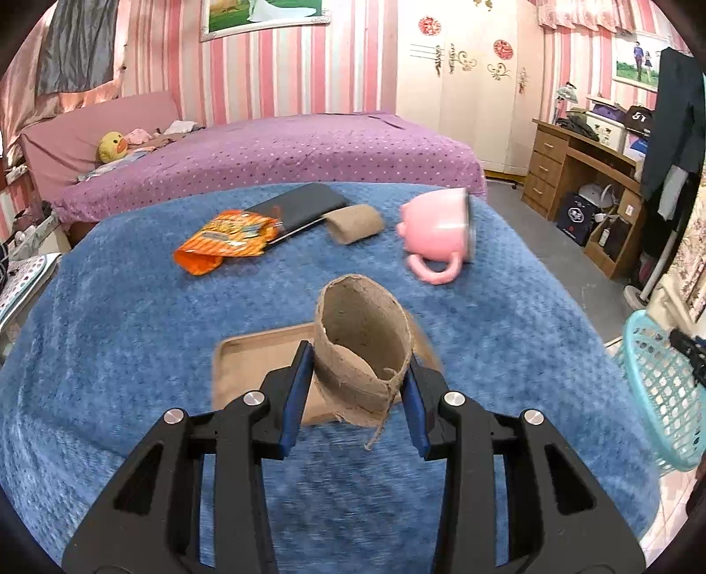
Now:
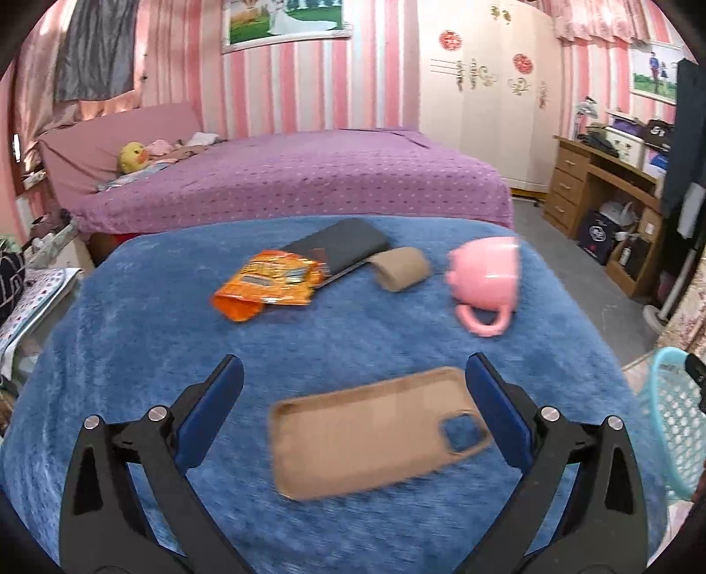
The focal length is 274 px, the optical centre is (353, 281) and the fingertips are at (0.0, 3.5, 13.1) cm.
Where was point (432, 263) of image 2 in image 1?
[387, 220]
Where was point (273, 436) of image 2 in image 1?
[216, 373]
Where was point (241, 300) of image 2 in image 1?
[199, 255]
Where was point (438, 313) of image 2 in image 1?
[389, 263]
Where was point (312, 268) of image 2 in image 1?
[267, 224]
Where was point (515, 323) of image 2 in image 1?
[470, 272]
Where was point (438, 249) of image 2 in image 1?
[394, 208]
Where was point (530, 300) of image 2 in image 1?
[488, 253]
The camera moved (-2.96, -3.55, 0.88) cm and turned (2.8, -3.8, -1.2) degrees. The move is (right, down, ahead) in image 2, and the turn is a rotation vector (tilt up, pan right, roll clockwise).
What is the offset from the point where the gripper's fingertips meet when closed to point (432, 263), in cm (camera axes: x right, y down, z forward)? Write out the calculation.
Same point in image 1: (387, 220)
Lens distortion: small
With the camera's turn undone = (387, 220) rotated by (-2.8, 3.8, 1.2) degrees = (406, 234)
Parallax in y = 234 - 263 = -29 px
Pixels from centre = 234 - 281 = -47 px
Depth = (focal length * move down - pixels from centre * move ahead) / parallax = (274 * (-3.55) - (-47) * 0.88) / (-29) = (-972.7 - (-41.36)) / (-29) = -931.34 / (-29) = 32.1 cm
Right of the camera ≈ 9.6 cm
Down from the camera ≈ -2.1 cm
Offset = (right, down, depth) - fingertips = (9.6, -2.1, 32.1) - (0.0, 3.5, 13.1) = (9.6, -5.6, 19.0) cm
Between the fingers? no
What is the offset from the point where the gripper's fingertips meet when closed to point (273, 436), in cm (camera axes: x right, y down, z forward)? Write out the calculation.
Same point in image 1: (216, 373)
Lens distortion: too large to triangulate
Depth ≈ 15.8 cm
Right of the camera ≈ -5.4 cm
Down from the camera ≈ 10.5 cm
Offset = (right, down, depth) - fingertips = (-5.4, 10.5, 15.8) - (0.0, 3.5, 13.1) = (-5.4, 7.0, 2.7) cm
Between the fingers? no
